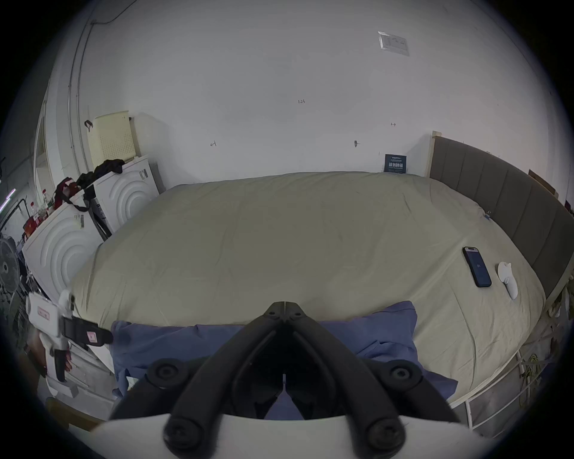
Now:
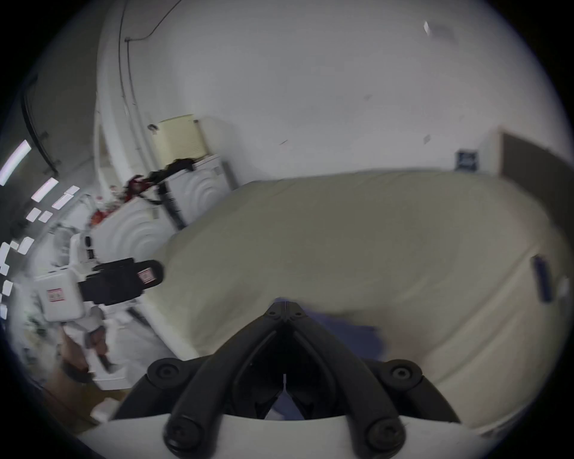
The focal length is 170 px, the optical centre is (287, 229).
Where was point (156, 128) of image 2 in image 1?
[91, 125]
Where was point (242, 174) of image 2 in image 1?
[168, 177]
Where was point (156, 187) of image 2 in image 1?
[83, 192]
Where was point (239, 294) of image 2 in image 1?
[160, 305]
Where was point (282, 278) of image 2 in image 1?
[200, 285]
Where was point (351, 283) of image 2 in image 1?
[266, 286]
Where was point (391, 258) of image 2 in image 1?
[308, 259]
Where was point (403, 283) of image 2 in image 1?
[320, 282]
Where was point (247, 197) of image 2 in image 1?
[172, 202]
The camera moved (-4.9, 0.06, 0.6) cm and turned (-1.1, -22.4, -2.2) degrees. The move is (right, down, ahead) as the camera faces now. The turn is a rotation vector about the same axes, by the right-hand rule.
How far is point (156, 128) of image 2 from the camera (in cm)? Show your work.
In image 1: (91, 125)
Lens distortion: too large to triangulate
Depth by eye ≈ 99.9 cm
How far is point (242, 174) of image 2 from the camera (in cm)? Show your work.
In image 1: (168, 177)
Lens distortion: too large to triangulate
Depth by eye ≈ 149.2 cm
